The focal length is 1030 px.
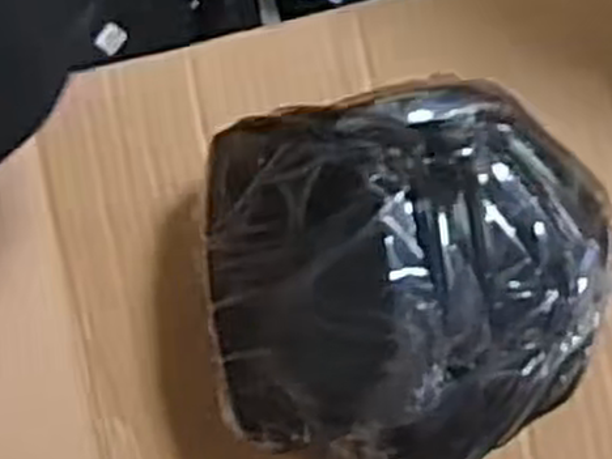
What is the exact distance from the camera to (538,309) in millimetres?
348

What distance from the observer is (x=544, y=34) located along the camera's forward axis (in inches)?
16.56

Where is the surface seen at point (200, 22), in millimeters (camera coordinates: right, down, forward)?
(-77, -151, 749)

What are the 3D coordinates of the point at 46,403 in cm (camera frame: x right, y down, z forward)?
(-11.4, 7.7, 45.1)

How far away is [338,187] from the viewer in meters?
0.344

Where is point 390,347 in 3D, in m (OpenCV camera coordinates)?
(0.028, 0.039, 0.338)

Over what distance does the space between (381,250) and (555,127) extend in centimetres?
12.0

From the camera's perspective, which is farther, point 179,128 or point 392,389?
point 179,128

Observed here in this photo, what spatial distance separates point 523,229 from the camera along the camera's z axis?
0.351m

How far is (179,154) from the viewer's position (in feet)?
1.478

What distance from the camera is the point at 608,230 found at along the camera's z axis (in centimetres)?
40.0

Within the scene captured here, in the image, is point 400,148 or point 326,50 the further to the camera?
point 326,50

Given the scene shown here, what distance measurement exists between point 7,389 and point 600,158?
269 millimetres

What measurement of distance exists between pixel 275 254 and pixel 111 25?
431mm

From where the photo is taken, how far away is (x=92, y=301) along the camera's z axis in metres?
0.452

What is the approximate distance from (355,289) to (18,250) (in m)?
0.180

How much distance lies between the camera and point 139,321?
450 mm

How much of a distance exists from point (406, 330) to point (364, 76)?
0.463 ft

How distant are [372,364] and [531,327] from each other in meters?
0.056

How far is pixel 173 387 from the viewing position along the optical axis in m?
0.448

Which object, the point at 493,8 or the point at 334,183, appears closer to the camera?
the point at 334,183
